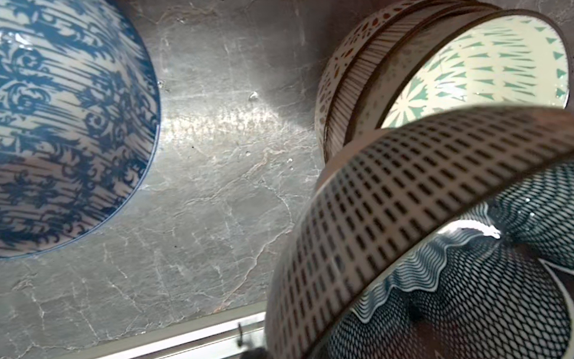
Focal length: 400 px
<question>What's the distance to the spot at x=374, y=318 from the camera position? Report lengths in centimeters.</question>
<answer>14.9 cm</answer>
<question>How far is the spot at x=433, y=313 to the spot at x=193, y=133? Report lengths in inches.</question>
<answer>5.9 in</answer>
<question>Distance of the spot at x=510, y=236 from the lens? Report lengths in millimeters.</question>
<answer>143 mm</answer>
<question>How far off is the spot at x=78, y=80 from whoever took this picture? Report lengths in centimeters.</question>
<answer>17.7 cm</answer>
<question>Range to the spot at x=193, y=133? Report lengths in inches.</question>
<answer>9.0 in</answer>
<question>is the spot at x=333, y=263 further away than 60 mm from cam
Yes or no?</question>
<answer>yes</answer>
